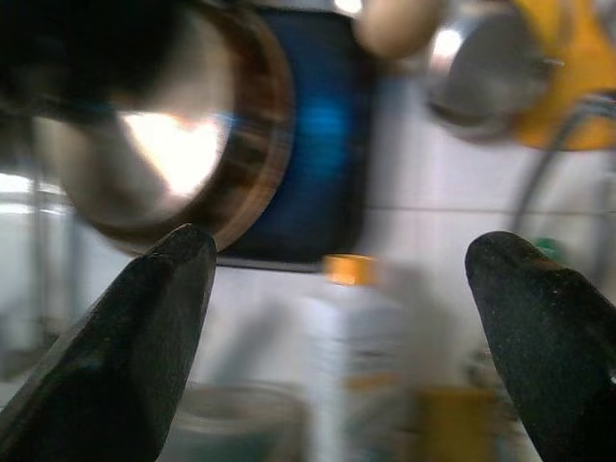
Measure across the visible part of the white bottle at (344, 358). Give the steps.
Actual span ≈ 8.1 cm
Endpoints: (307, 358), (398, 358)
Apparent span = 398 - 307 = 91 px
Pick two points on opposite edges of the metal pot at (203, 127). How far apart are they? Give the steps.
Actual span ≈ 23.9 cm
Endpoints: (86, 218), (285, 64)
Apparent span = √((285 - 86)² + (218 - 64)²) = 252 px
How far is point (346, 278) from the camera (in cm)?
34.4
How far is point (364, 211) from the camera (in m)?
0.383
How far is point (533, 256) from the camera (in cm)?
8.1
